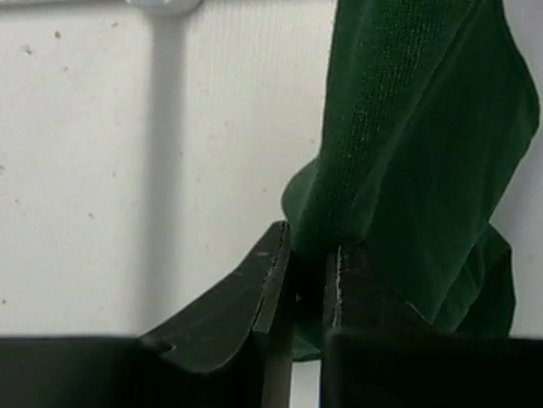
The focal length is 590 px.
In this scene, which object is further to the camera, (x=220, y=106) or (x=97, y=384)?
(x=220, y=106)

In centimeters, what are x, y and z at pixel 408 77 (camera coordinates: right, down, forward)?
(2.6, -2.4, 10.8)

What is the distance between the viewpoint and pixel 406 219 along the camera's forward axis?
167mm

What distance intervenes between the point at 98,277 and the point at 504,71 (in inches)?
12.87

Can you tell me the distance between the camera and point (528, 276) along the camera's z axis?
1.071 feet

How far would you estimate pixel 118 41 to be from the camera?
40.3 cm

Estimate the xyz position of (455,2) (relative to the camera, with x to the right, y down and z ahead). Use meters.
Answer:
(0.033, -0.037, 0.103)

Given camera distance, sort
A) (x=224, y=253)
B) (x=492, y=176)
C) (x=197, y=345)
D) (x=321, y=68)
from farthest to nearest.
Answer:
(x=224, y=253) → (x=321, y=68) → (x=492, y=176) → (x=197, y=345)

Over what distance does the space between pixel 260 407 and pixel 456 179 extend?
11.7 cm

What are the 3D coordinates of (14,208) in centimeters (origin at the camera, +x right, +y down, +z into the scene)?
(-18.6, 0.3, 44.7)

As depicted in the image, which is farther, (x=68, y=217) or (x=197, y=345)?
(x=68, y=217)

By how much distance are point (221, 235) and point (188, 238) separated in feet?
0.079

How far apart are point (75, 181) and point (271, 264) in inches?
13.43

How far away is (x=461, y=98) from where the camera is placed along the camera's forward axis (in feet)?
0.563

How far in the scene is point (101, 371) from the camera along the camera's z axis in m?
0.039

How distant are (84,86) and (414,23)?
0.352 metres

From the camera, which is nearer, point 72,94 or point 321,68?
point 321,68

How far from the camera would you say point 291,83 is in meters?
0.364

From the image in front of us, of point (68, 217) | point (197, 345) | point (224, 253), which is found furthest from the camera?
point (68, 217)

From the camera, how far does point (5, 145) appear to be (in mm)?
444

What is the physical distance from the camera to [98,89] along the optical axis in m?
0.412

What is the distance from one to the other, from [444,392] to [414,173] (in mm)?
138

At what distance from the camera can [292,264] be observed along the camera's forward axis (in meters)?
0.130
